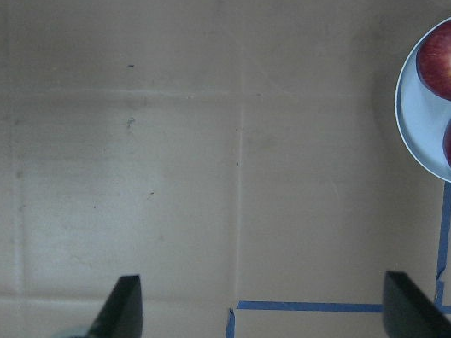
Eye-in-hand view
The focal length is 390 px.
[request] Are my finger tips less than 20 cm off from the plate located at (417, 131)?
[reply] nope
